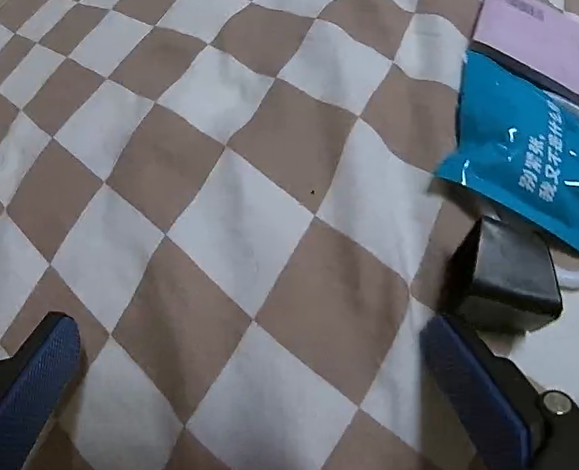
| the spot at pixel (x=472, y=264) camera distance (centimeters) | 10.2 |
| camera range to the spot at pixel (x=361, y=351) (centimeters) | 11.3 |
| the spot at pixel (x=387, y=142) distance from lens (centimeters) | 13.8 |
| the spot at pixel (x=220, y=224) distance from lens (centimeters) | 13.3 |
